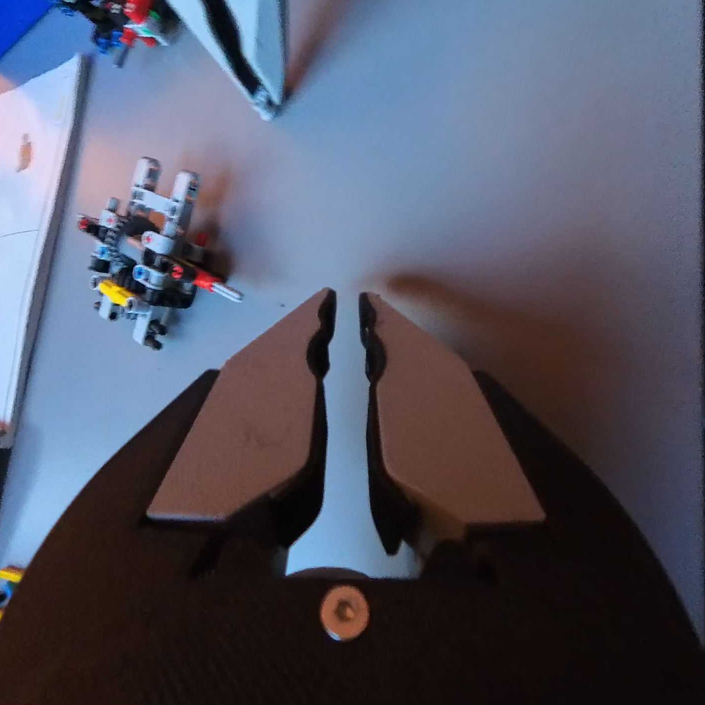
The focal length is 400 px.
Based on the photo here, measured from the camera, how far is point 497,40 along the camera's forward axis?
15.1 cm

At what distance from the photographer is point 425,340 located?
0.106 m

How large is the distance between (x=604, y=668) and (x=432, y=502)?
0.028 metres

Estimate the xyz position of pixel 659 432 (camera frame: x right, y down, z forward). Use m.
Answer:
(0.087, 0.022, 0.116)

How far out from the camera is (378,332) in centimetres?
10.8

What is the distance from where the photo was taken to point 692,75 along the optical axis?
12.3 centimetres

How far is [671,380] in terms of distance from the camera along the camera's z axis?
11.7 centimetres

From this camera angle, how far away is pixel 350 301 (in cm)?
16.4

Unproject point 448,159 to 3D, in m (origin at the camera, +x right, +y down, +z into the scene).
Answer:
(0.037, -0.076, 0.154)

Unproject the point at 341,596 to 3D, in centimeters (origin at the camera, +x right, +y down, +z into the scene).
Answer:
(-0.1, 3.1, 5.4)

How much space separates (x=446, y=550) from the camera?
0.061 metres

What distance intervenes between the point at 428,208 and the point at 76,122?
0.270m

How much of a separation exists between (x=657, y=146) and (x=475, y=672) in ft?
0.498

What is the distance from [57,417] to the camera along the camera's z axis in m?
0.232

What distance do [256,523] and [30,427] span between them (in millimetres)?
250

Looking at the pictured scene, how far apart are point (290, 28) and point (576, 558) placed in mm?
249

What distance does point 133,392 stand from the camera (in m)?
0.209

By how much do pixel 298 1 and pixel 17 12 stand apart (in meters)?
0.284
